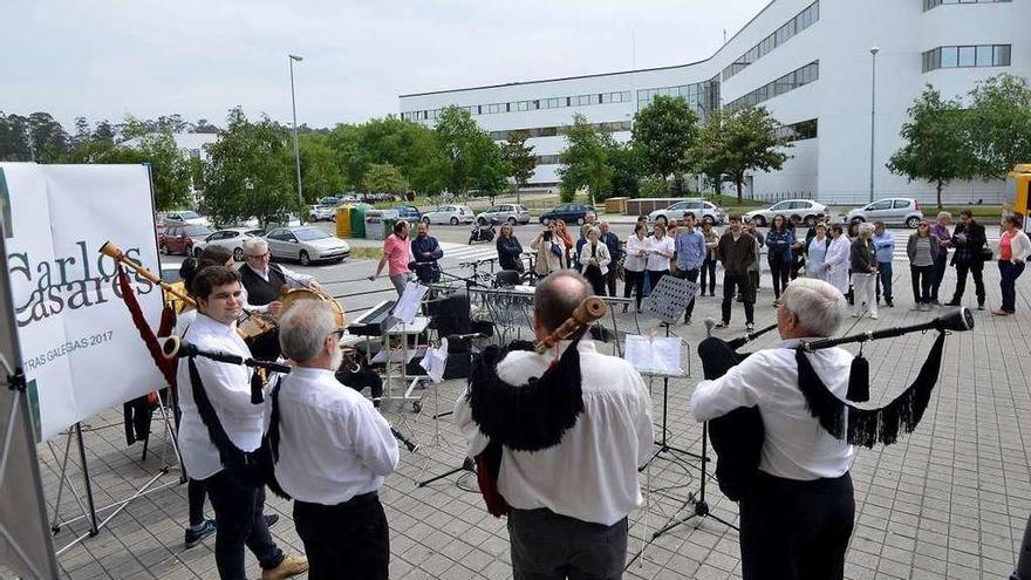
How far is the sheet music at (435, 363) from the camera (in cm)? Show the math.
Endpoints: (444, 337), (436, 383)
Real size ≈ 36.2 cm
Size in the image = √((444 − 436)² + (383 − 337)²) = 47 px
Focal length ≈ 640 px
Distance = focal length × real size / size in the image = 640 × 36.2 / 47 = 492.9 cm
